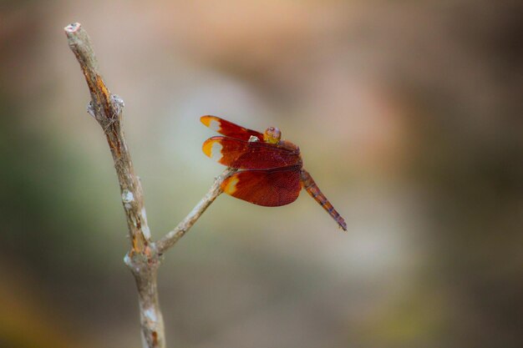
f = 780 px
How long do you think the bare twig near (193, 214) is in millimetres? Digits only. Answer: 34
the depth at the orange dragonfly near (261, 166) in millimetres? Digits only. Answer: 236
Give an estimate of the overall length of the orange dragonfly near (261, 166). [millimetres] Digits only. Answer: 54
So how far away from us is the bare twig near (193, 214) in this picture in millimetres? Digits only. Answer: 234
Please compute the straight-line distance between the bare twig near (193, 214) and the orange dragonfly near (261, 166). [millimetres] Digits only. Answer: 25
